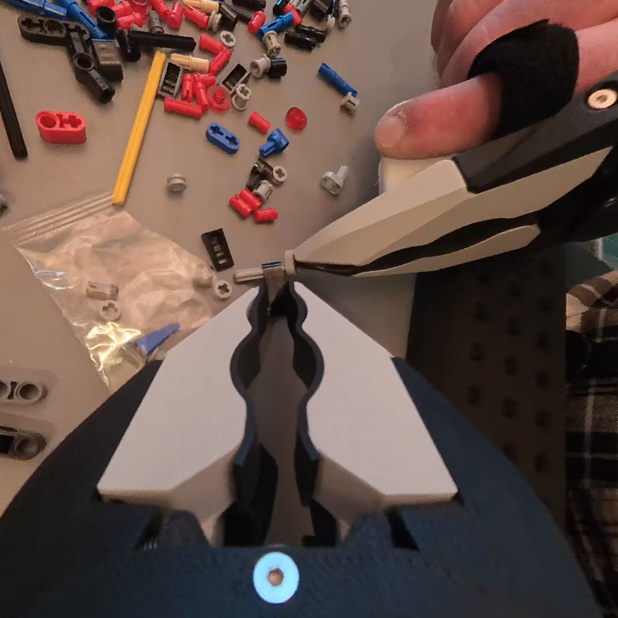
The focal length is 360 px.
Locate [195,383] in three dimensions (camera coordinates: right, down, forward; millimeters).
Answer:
(-28, 18, 84)

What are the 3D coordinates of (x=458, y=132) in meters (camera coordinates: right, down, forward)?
(0.048, -0.058, 0.129)

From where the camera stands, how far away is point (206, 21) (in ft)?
0.546

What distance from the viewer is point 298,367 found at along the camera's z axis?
10.9cm

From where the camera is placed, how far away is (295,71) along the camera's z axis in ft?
0.630

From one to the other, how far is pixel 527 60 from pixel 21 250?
0.168 m

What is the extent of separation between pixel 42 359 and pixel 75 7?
0.135m

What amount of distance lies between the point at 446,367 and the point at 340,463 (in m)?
0.124

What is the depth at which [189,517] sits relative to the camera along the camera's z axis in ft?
0.183

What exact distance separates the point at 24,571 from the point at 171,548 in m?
0.022

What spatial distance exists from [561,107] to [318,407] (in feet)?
0.375

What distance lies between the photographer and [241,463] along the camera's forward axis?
0.068 m

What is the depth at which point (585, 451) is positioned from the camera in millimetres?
197

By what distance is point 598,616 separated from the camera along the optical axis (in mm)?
51

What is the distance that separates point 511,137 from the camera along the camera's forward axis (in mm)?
119

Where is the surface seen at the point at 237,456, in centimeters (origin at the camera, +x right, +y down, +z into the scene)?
(-1.4, 2.9, 6.8)

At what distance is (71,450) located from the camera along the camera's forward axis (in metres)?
0.066

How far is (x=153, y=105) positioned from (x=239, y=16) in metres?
0.069
